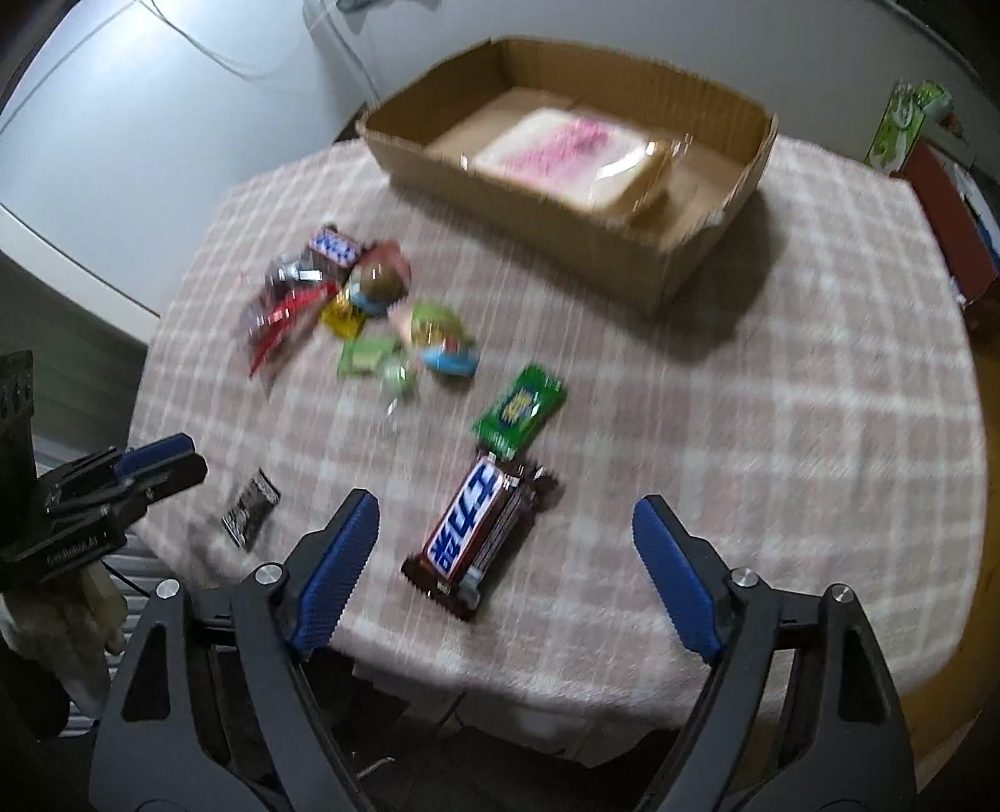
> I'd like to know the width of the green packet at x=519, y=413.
roughly 2.5cm
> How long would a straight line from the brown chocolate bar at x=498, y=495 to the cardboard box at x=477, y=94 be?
Roughly 33.3cm in a straight line.
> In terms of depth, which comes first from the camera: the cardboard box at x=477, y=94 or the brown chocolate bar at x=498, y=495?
I'd say the brown chocolate bar.
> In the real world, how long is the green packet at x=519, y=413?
About 4.7cm, I think.
